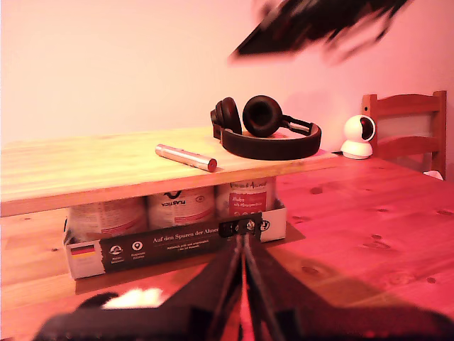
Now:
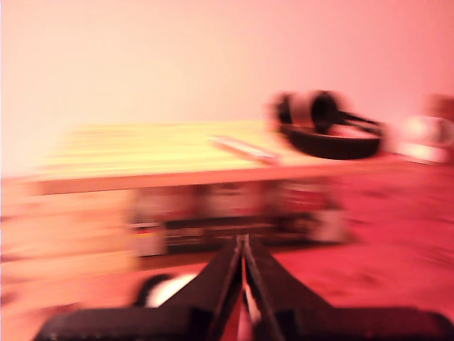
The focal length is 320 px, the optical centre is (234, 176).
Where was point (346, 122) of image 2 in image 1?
[284, 124]
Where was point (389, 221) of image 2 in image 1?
[327, 214]
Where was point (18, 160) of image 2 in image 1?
out of view
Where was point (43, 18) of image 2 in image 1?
out of view
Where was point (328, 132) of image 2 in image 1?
[268, 135]
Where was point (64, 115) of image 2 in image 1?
out of view
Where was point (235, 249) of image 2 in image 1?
on the gripper
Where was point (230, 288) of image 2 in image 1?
on the gripper
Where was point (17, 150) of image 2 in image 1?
out of view
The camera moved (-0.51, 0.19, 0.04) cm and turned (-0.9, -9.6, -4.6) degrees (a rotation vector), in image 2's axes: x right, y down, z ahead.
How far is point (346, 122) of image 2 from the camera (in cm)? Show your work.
In image 1: (284, 124)
Lens distortion: small
With the camera's turn undone = (284, 124) rotated by (0.9, 9.6, 4.6) degrees = (346, 123)
Disparity in y = 123 - 122 = 1 px, too small to triangulate
Depth by eye ≈ 53.7 cm
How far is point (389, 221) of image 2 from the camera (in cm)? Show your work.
In image 1: (327, 214)
Lens distortion: small
With the camera's turn undone = (327, 214) rotated by (0.9, 9.6, 4.6) degrees = (385, 221)
Disparity in x = 385 - 389 = -4 px, too small to triangulate
Depth by eye ≈ 56.9 cm
